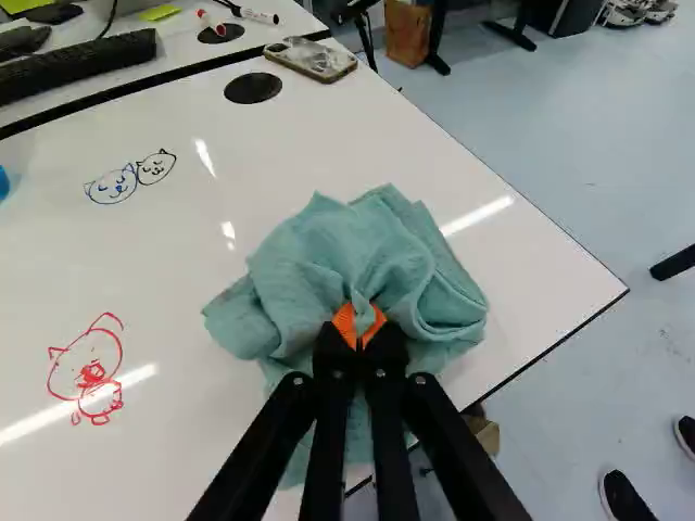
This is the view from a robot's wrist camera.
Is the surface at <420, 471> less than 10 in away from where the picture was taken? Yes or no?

no

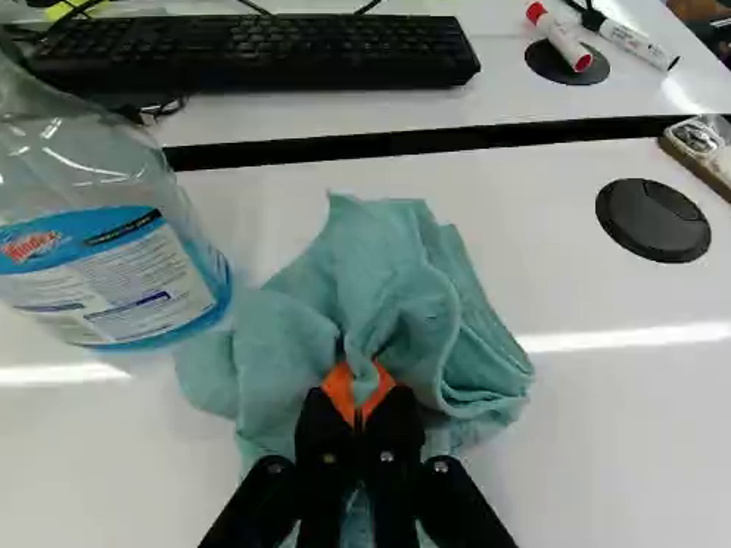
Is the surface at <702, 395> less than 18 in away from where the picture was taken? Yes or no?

yes

